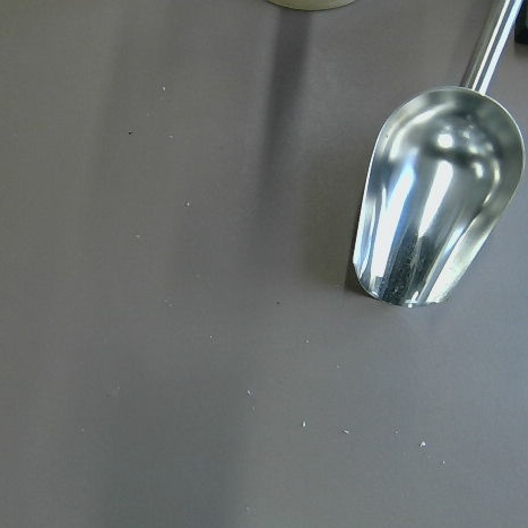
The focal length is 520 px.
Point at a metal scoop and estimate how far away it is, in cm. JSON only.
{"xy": [436, 202], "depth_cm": 35.9}
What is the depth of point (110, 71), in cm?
39.9
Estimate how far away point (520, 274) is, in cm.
37.3
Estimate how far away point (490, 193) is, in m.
0.352
